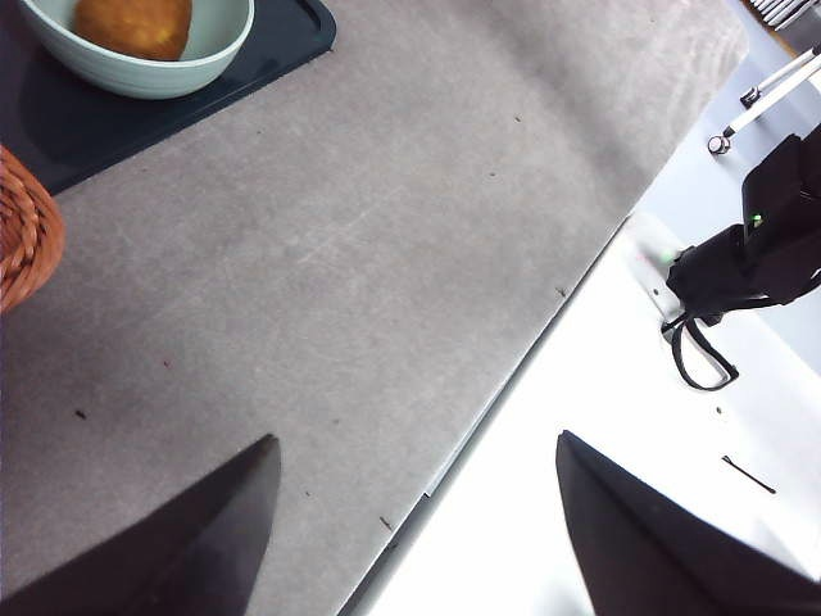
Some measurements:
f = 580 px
Question: Where does the yellow-brown fruit lie vertically with respect to the gripper's line of approach, according to the wrist camera in centimeters?
Answer: up: 10.5

Question: Would the gripper have to move left or right to meet the yellow-brown fruit?
Answer: left

